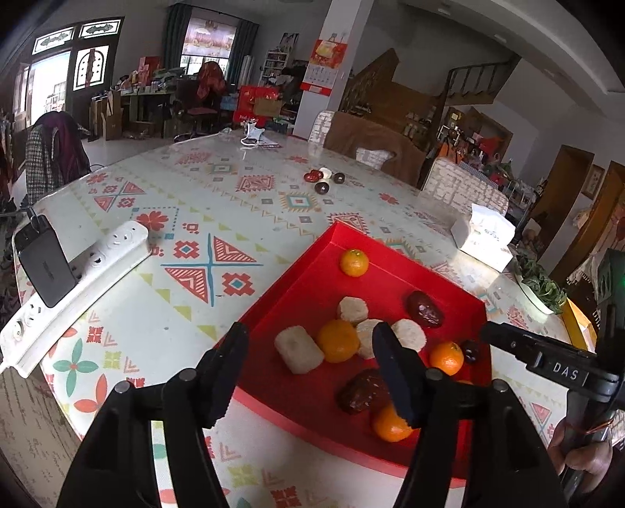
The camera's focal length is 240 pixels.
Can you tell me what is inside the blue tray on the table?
The tray is red, not blue, and it holds orange fruits, pale chunks and dark brown pieces.
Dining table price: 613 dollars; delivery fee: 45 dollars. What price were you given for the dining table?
613 dollars
Is it the case that the pale chunk at (299, 349) lies farther from the camera than the spot at (161, 210)? Answer yes or no.
No
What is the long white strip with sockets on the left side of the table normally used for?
It is used to supply power to several electrical devices at once.
If I'm looking through this camera, how far away is the spot at (352, 83) in centimetres?
270.9
How far is the tissue box at (484, 238) from the pale chunk at (299, 349) in centimetres?
44.6
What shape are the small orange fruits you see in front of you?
Round
